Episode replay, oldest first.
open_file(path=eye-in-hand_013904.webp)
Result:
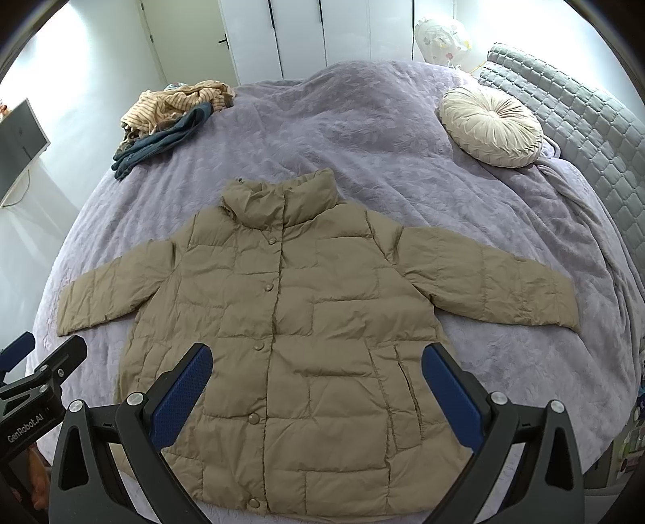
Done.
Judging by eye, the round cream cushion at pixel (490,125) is 456 millimetres from the camera.
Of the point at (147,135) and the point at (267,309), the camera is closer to the point at (267,309).
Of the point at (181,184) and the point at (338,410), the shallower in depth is the point at (338,410).
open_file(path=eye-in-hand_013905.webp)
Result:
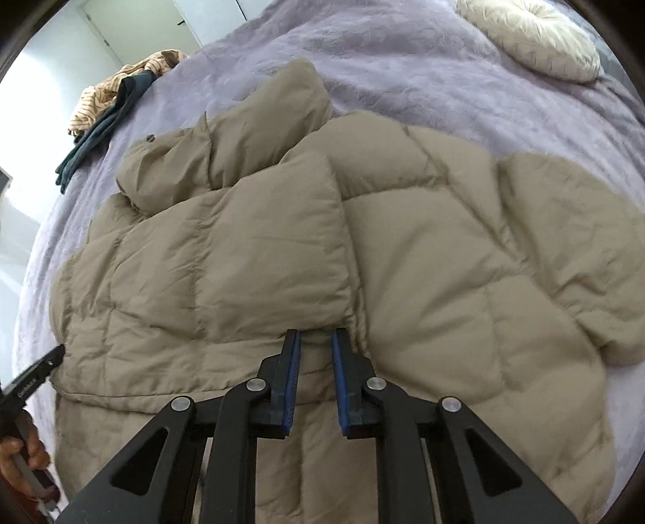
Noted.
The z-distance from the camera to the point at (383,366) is 89 millimetres.
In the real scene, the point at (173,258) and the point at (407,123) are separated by 205 millimetres, point to point.
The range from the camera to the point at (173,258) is 128 millimetres.
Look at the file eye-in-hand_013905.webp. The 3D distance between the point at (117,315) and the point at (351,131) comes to 189 millimetres.
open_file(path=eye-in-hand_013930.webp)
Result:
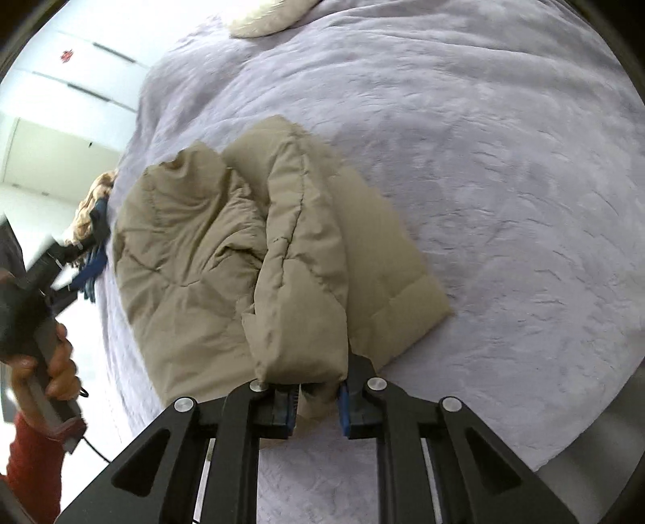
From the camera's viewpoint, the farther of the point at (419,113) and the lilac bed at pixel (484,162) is the point at (419,113).
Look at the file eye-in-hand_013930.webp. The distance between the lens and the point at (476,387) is 149 millimetres.
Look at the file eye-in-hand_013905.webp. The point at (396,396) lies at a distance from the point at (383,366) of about 21 millimetres.
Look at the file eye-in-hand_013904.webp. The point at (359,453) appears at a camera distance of 222 millimetres.
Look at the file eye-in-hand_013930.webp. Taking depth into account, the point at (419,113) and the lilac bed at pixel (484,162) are 88 millimetres apart.
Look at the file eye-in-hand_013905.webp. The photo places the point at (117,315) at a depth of 127 millimetres.
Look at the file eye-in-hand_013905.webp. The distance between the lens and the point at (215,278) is 115 millimetres.
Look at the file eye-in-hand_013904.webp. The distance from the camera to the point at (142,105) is 654 millimetres.
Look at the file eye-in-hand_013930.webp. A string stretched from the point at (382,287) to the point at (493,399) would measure 127 millimetres.
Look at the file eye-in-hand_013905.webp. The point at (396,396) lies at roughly 68 millimetres from the camera.
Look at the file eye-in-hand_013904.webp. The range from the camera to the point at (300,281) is 368 millimetres.
